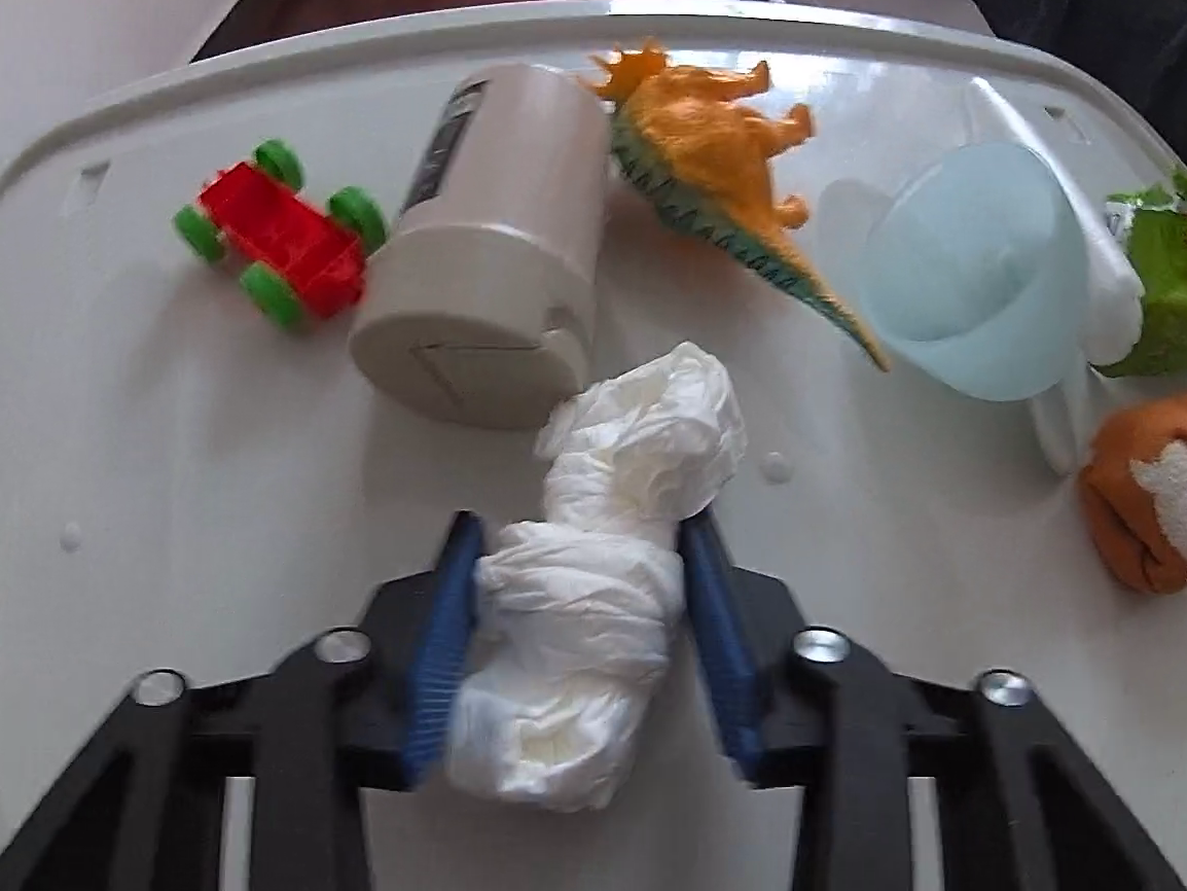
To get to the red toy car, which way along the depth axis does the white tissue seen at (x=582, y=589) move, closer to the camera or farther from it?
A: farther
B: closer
A
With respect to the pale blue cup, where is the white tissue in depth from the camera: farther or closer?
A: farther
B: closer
B
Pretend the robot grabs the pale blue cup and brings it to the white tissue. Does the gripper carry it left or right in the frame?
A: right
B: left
B
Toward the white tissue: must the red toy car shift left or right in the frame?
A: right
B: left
A
